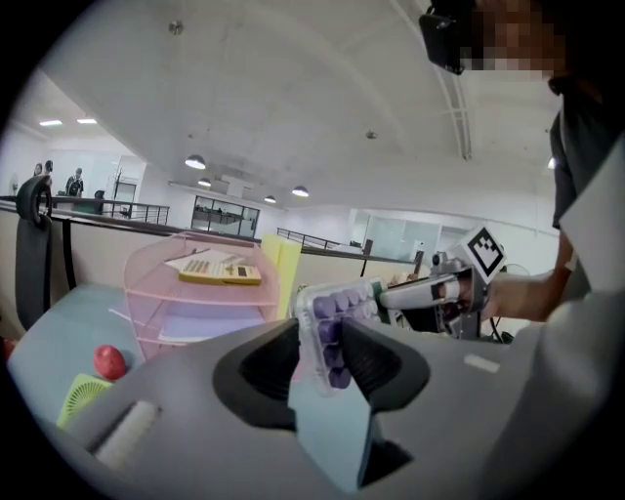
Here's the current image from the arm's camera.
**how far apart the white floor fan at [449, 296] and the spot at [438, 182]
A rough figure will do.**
This image doesn't seem to have a white floor fan in it.

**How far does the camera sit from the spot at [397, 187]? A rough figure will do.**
around 3.2 metres

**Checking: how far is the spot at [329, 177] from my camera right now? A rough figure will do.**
around 4.7 metres

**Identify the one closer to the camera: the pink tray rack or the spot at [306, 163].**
the pink tray rack

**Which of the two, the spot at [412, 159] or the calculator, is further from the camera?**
the spot at [412, 159]

